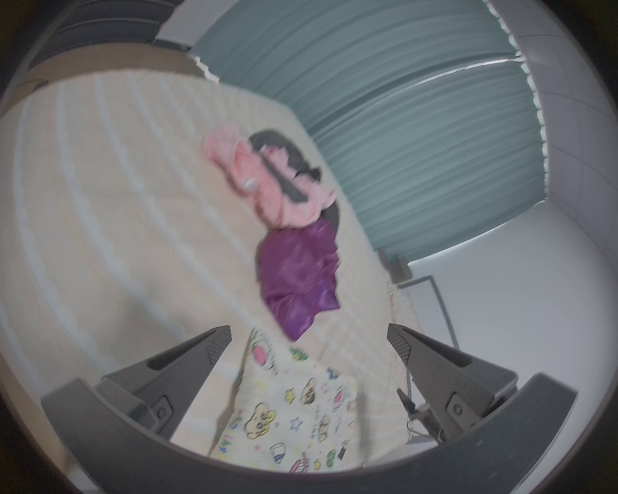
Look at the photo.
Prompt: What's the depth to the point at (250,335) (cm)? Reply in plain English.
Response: The camera is separated from the point at (250,335) by 22 centimetres.

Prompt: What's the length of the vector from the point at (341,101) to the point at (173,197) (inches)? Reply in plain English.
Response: Measured in 3D, the distance from the point at (341,101) to the point at (173,197) is 56 inches.

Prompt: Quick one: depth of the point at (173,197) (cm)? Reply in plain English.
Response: Relative to the camera, the point at (173,197) sits at a depth of 19 centimetres.

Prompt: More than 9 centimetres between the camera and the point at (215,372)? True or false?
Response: True.

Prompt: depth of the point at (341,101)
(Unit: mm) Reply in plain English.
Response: The depth of the point at (341,101) is 1028 millimetres.

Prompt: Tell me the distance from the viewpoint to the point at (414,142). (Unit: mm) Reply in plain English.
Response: The point at (414,142) is at a depth of 1102 millimetres.

